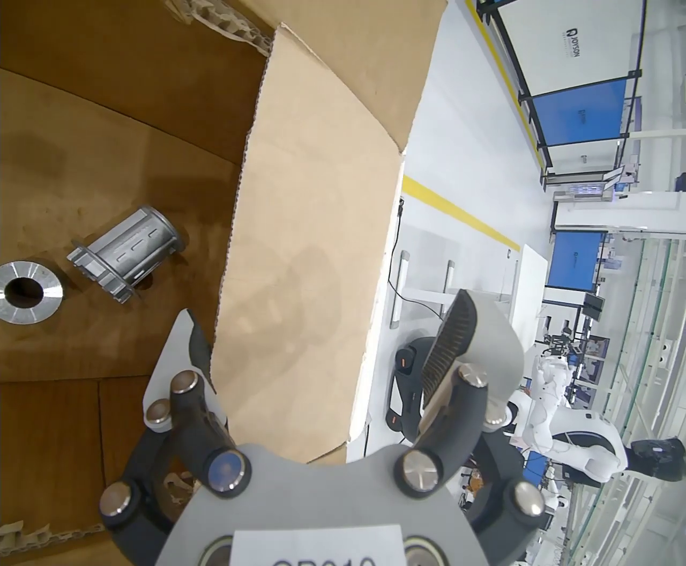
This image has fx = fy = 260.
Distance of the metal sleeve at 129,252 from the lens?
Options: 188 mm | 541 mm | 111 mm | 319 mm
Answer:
188 mm
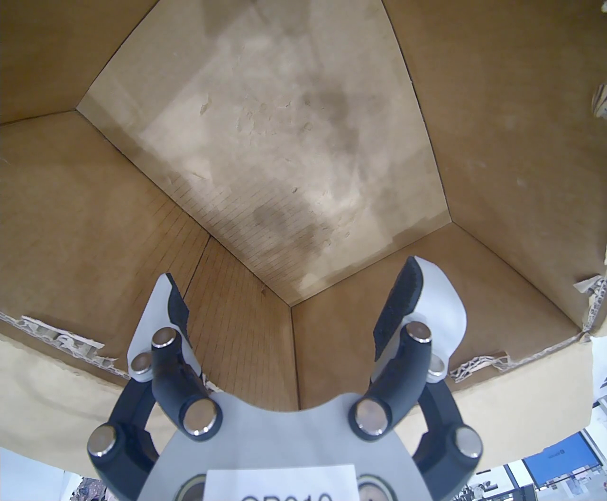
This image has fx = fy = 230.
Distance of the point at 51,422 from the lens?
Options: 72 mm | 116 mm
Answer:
116 mm
